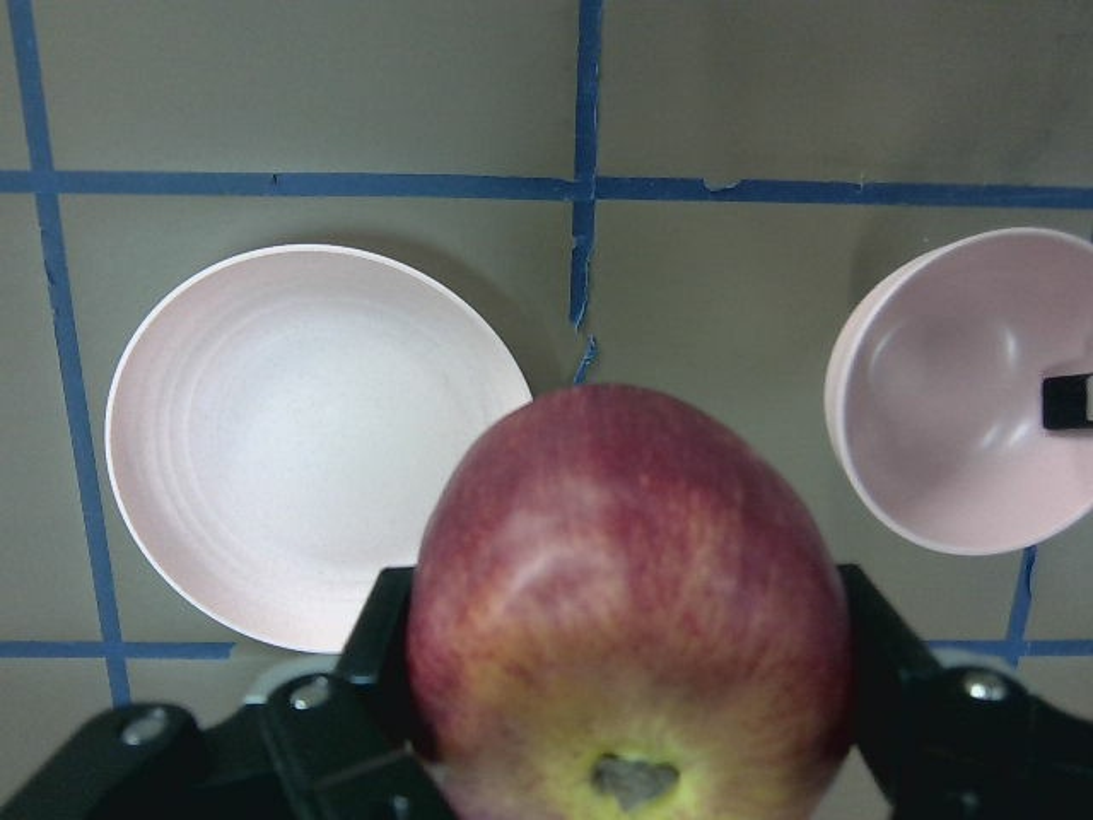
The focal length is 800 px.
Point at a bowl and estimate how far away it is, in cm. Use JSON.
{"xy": [943, 357], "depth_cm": 37.5}
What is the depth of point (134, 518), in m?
0.37
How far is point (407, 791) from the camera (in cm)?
8.0
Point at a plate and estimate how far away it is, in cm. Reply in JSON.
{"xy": [301, 397], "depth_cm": 37.8}
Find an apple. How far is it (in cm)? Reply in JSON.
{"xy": [627, 627], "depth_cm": 10.4}
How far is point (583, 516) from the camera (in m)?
0.11
